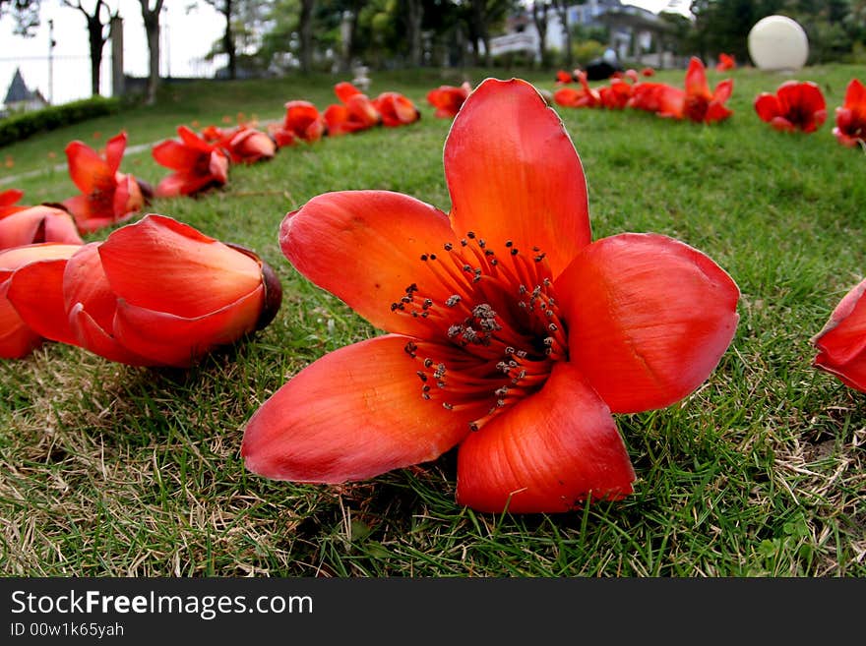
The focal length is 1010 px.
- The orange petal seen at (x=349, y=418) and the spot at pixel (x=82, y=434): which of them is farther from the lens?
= spot at pixel (x=82, y=434)
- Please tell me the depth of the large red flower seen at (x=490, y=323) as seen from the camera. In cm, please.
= 22.6
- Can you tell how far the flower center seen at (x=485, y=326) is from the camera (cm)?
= 22.6
